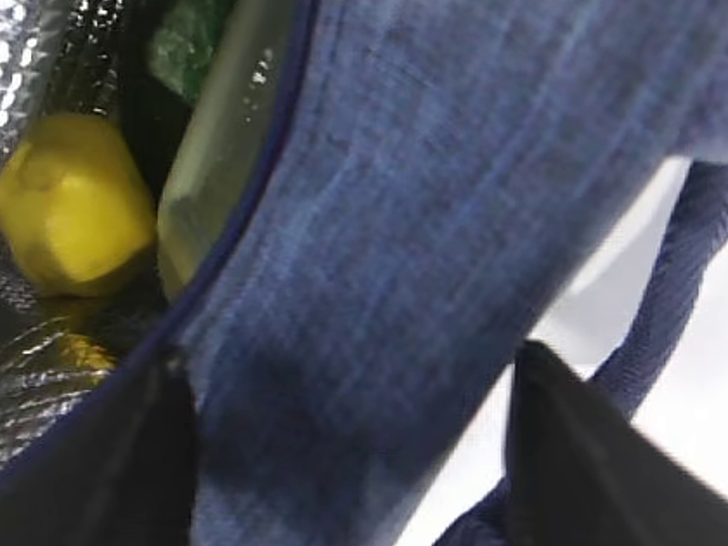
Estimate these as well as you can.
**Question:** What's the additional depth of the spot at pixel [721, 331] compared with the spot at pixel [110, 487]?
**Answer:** 0.141 m

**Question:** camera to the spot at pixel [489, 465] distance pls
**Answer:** 0.258 m

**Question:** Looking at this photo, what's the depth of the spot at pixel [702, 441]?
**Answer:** 0.228 m

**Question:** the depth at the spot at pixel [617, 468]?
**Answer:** 0.086 m

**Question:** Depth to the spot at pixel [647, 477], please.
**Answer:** 0.086 m

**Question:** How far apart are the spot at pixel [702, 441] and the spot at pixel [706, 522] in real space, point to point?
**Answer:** 0.162 m

